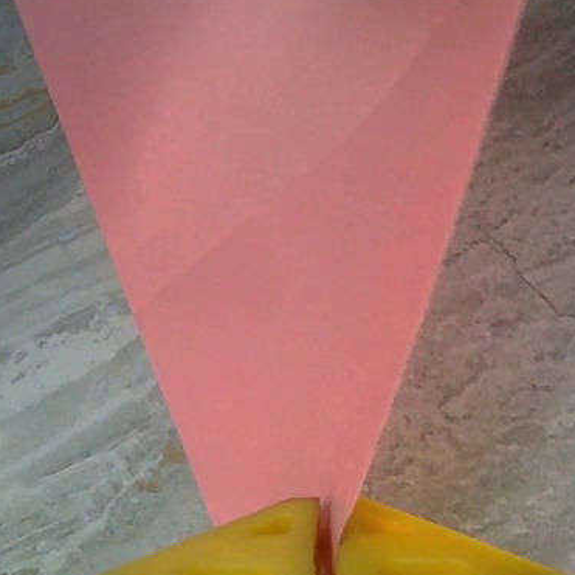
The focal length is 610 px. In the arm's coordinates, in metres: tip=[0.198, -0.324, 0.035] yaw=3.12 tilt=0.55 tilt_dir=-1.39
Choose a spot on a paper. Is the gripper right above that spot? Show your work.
Paper: at (273, 95)
Where the gripper would land: (335, 501)
Offset right in the picture ≈ -0.011 m
Offset up in the picture ≈ 0.076 m
Picture right, in the arm's axes = (cos(yaw), sin(yaw)) = (cos(3.12), sin(3.12)) = (-1.000, 0.022)
Picture up, in the arm's axes = (-sin(yaw), cos(yaw)) = (-0.022, -1.000)
Move = offset right * picture right + offset up * picture up = -0.011 * (-1.000, 0.022) + 0.076 * (-0.022, -1.000) = (0.009, -0.076) m
Target = tip + move = (0.198, -0.324) + (0.009, -0.076) = (0.207, -0.400) m
Distance to move = sqrt(0.009^2 + (-0.076)^2) = 0.077 m
Lined up (within 0.02 m)? 0.077 >= 0.02, so no
